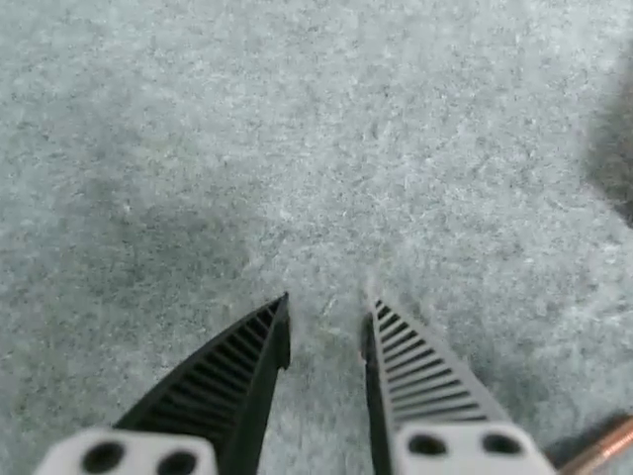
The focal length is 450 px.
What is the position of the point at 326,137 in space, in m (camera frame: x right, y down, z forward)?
(0.006, -0.061, 0.273)

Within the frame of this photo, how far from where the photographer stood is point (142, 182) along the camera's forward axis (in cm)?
26.2

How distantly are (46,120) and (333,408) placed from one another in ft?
0.797

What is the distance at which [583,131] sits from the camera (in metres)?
0.276

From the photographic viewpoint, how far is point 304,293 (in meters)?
0.237

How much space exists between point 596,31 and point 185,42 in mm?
284

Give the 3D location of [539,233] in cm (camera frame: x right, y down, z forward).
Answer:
(12.4, -0.2, 25.0)

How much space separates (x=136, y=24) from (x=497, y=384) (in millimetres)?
318

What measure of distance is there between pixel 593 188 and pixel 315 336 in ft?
0.601

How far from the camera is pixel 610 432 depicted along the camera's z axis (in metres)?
0.211

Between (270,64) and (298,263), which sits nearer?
(298,263)

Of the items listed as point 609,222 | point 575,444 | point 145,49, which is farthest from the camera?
point 145,49

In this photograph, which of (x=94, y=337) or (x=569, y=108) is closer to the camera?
(x=94, y=337)

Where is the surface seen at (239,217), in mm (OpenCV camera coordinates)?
(-44, -11, 253)

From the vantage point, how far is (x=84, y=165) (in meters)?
0.266

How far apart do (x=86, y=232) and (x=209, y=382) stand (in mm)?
191

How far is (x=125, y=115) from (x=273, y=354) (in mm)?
223

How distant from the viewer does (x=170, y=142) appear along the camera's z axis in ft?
0.893

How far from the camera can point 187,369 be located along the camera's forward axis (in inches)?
3.84

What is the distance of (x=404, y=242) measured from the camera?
0.812ft

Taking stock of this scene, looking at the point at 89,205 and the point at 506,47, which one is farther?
the point at 506,47

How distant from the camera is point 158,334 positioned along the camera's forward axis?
0.750 ft

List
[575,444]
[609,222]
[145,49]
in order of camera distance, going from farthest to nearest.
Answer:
[145,49]
[609,222]
[575,444]
